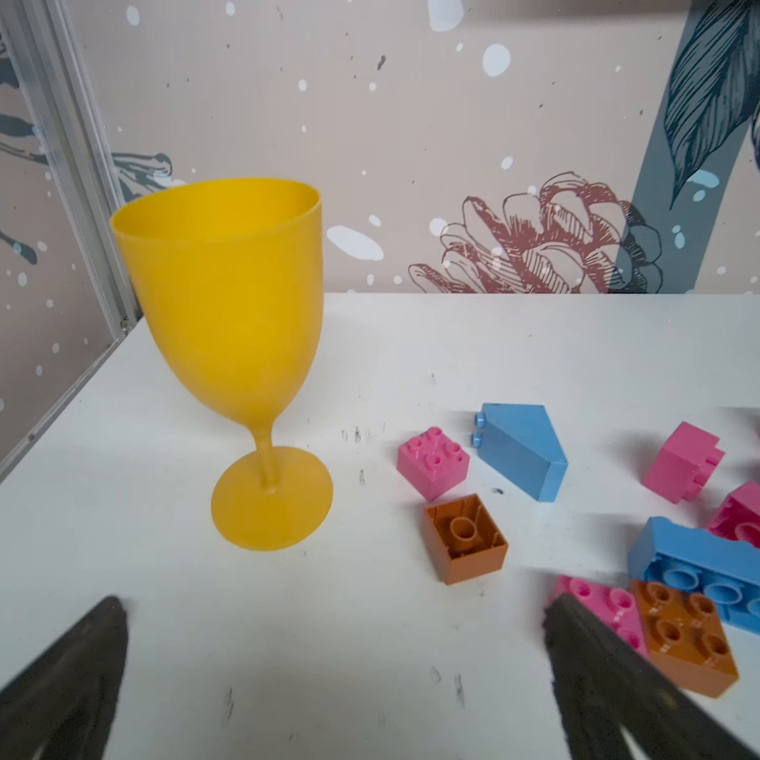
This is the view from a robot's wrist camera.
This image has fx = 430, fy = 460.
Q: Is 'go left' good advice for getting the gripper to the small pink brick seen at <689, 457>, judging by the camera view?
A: no
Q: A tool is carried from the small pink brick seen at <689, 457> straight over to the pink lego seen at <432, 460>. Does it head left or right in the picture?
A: left
